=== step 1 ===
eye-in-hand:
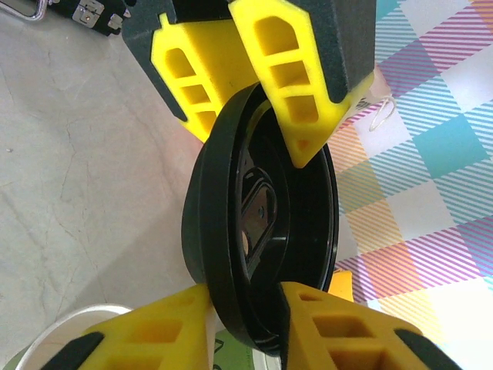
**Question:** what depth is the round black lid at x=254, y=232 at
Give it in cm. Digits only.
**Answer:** 12

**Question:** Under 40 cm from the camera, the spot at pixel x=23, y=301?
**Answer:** Yes.

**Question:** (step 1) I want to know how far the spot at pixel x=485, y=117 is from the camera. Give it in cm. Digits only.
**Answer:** 50

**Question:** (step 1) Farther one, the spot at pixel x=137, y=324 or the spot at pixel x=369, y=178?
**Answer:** spot at pixel x=369, y=178

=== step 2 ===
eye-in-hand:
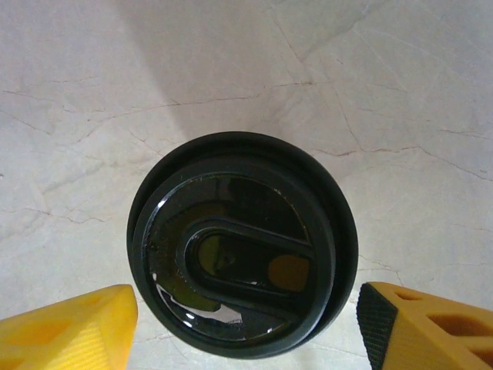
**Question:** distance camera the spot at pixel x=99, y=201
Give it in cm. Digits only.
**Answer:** 25

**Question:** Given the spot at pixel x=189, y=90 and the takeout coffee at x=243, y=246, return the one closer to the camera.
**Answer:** takeout coffee at x=243, y=246

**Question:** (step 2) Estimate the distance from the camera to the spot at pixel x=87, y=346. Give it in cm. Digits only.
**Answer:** 7

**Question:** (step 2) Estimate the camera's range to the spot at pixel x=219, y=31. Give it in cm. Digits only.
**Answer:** 21

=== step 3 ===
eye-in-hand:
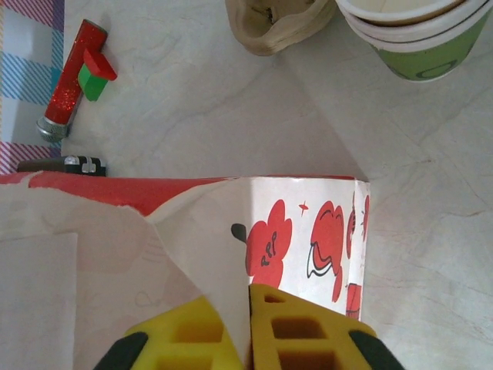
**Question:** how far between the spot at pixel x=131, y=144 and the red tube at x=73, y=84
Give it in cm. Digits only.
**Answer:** 17

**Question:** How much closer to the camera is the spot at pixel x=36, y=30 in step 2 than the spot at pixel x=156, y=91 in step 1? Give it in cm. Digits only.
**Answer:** 24

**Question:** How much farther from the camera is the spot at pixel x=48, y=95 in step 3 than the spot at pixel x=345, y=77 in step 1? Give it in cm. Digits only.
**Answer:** 58

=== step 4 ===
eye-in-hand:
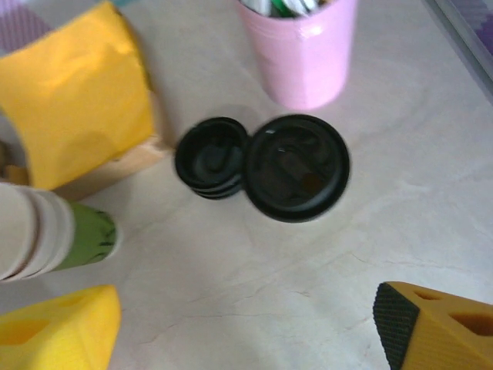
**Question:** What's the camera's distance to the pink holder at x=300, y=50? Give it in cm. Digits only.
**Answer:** 25

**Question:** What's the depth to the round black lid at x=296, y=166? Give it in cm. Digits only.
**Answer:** 23

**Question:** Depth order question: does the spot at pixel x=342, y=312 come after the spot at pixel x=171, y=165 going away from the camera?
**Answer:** No.

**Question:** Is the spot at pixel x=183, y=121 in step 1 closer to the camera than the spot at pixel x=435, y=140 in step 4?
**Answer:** Yes.

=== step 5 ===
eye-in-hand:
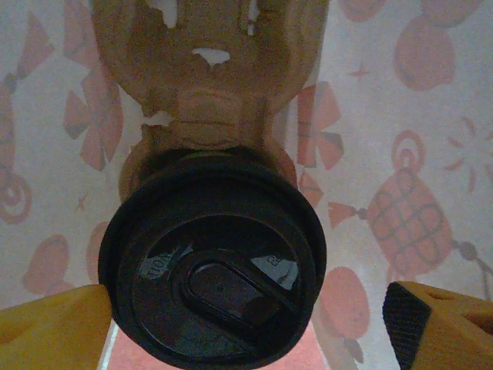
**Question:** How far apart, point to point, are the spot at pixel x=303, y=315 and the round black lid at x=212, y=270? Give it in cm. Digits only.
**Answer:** 3

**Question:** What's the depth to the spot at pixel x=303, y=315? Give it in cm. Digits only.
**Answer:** 10

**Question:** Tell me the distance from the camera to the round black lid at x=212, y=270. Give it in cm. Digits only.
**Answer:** 9

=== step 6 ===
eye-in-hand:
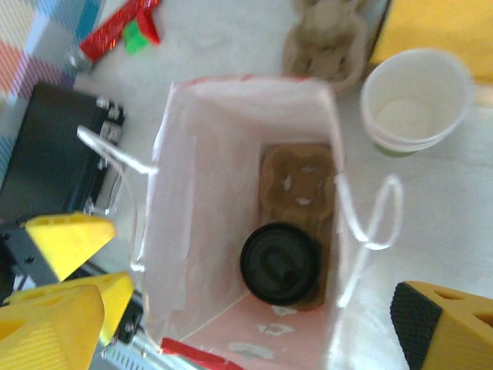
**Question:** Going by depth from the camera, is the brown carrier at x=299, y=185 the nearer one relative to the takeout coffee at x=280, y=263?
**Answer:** No.

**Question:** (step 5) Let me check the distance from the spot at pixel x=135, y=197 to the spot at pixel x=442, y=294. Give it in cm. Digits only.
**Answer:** 9

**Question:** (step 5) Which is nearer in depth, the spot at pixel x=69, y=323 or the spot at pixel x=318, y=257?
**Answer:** spot at pixel x=69, y=323

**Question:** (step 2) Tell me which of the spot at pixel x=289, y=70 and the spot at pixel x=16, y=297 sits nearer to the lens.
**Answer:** spot at pixel x=289, y=70

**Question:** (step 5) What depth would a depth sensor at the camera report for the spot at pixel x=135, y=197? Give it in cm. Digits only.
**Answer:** 10

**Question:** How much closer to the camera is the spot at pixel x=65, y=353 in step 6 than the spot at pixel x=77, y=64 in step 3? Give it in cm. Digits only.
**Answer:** 43

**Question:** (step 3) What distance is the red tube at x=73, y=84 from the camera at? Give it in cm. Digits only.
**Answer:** 53

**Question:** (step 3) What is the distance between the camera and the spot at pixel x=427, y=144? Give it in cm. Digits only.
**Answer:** 26

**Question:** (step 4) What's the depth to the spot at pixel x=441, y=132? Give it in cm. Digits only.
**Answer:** 32

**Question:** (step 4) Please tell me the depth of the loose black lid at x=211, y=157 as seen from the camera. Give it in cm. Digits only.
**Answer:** 35

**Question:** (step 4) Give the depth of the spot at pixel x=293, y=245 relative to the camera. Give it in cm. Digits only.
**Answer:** 34

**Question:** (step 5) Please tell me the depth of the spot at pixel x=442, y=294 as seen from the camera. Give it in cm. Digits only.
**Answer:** 8

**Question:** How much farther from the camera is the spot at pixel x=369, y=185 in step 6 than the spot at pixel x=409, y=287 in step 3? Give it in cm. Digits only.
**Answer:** 15

